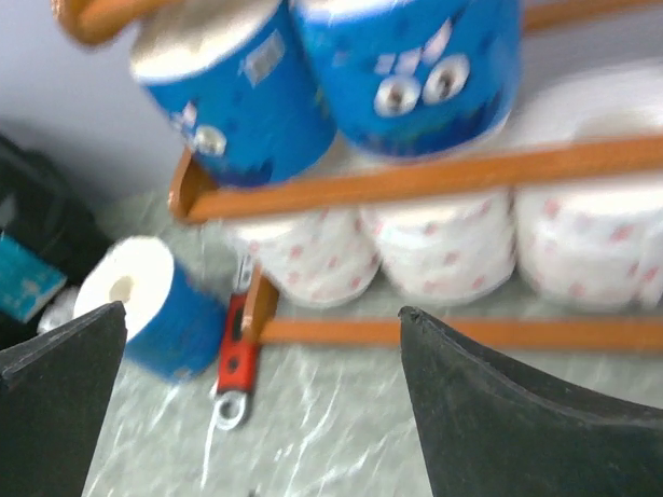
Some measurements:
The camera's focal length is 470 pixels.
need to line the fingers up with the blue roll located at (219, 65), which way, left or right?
Left.
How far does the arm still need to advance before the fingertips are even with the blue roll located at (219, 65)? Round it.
16 cm.
